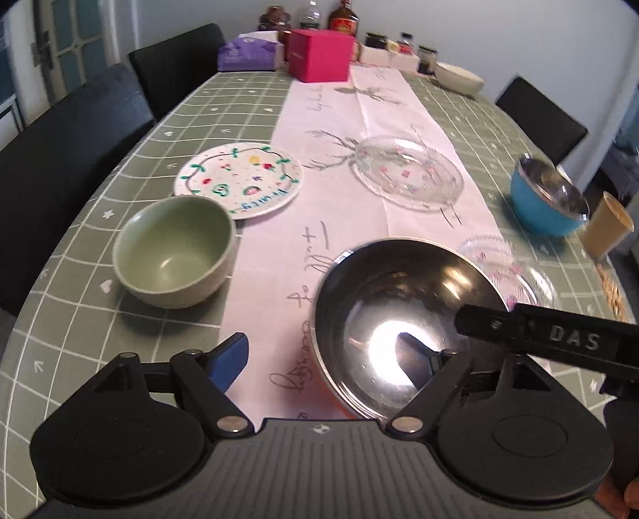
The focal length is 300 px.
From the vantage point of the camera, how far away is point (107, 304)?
21.2cm

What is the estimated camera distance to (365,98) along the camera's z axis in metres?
0.538

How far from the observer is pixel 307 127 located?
42.5cm

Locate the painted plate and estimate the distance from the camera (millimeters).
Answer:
(240, 186), 312 millimeters

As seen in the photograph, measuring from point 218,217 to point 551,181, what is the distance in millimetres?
432

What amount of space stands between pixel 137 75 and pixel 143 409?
0.626 meters

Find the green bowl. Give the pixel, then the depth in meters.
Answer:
(176, 252), 0.243 meters

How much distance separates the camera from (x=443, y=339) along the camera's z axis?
6.97 inches

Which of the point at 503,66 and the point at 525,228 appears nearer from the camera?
the point at 525,228

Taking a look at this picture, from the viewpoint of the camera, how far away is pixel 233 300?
9.14 inches

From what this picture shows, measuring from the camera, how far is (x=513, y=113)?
656 mm

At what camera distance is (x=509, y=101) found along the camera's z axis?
67.5cm

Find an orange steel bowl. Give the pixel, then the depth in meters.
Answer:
(399,319), 0.184 meters

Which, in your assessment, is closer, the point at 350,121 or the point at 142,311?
the point at 142,311

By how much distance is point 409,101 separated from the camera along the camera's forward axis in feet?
1.857

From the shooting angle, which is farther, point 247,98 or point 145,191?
point 247,98

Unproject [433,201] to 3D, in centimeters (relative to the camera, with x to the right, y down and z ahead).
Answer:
(13.8, -8.0, 33.9)

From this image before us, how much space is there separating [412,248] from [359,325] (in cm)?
6.0

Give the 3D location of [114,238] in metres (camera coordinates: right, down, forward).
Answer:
(-0.216, -0.029, 0.258)

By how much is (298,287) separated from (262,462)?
20.0cm
